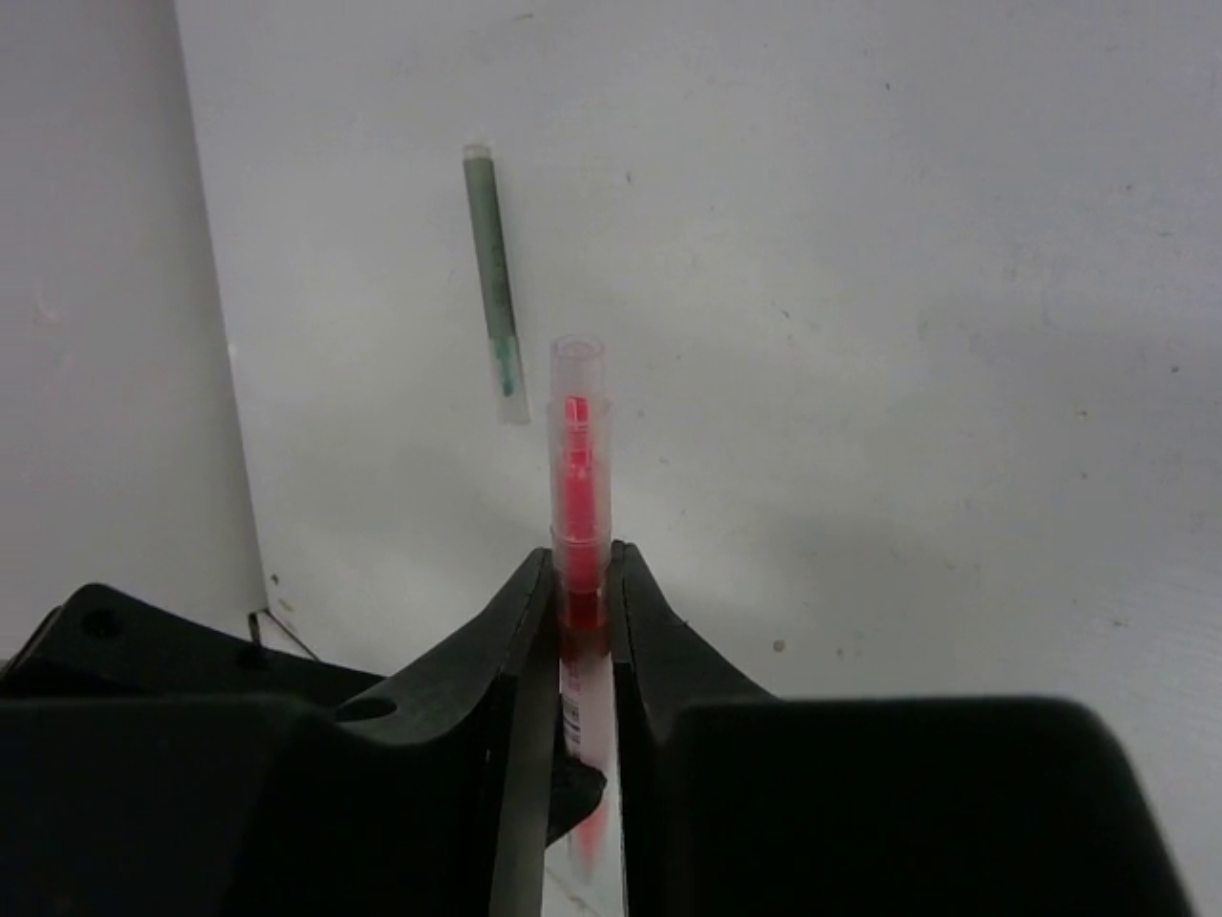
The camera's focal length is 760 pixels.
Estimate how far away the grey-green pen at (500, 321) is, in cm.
33.0
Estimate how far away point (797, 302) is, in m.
0.23
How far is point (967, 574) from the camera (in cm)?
21.1
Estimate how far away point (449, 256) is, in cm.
35.5
